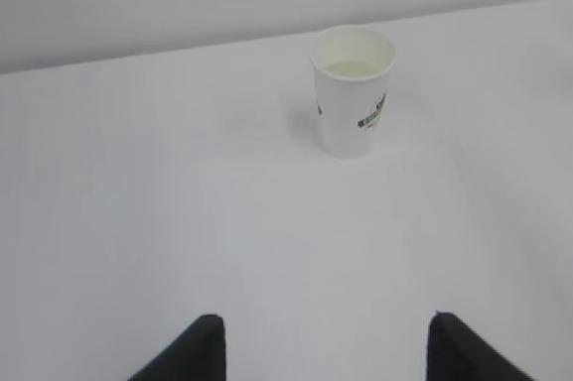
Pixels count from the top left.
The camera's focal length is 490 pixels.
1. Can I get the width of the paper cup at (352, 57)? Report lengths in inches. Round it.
3 inches.
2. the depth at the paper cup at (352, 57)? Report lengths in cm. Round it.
49 centimeters.
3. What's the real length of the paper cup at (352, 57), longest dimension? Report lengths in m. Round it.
0.13 meters.
